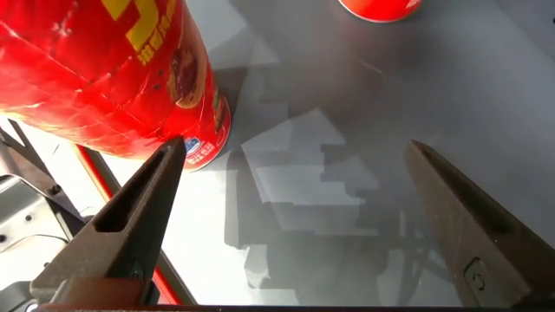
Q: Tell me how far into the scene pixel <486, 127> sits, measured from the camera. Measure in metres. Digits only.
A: 0.214
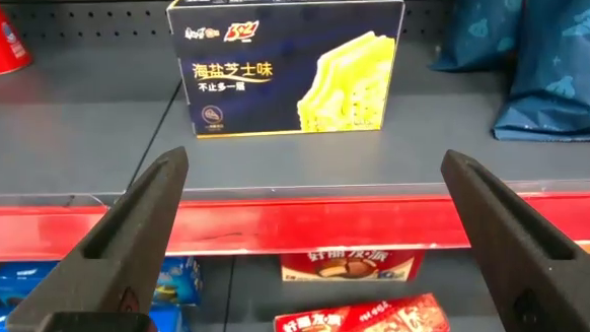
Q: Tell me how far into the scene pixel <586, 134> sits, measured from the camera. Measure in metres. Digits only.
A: 0.293
